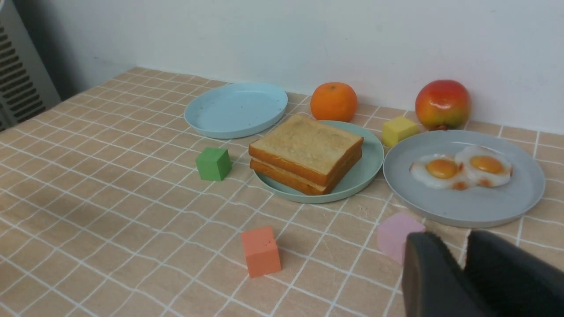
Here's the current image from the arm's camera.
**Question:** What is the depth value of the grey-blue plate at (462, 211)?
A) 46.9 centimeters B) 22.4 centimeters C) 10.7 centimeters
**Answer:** A

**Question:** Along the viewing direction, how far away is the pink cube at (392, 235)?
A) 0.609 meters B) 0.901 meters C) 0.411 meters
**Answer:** C

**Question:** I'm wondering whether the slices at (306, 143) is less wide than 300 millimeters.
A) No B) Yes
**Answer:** B

